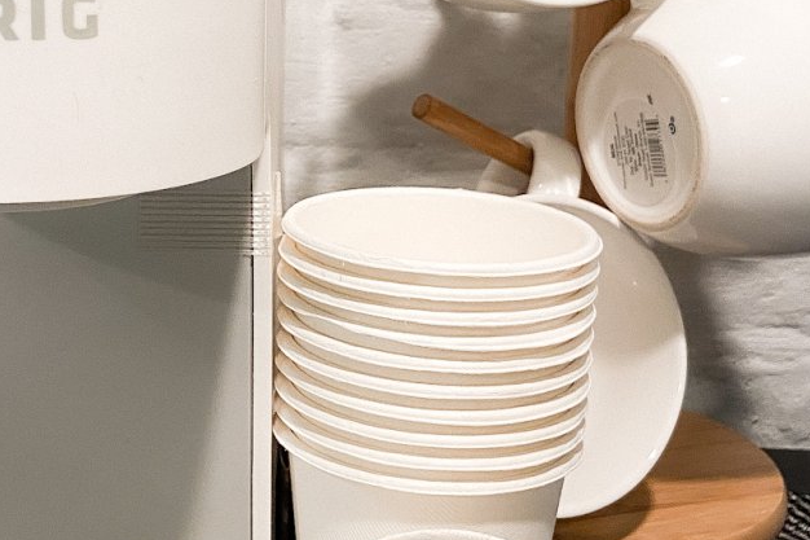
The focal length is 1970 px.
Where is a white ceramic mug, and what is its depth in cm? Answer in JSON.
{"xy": [620, 341], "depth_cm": 57.6}
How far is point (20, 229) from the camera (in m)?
0.46
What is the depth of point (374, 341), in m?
0.46
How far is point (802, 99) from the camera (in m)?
0.51
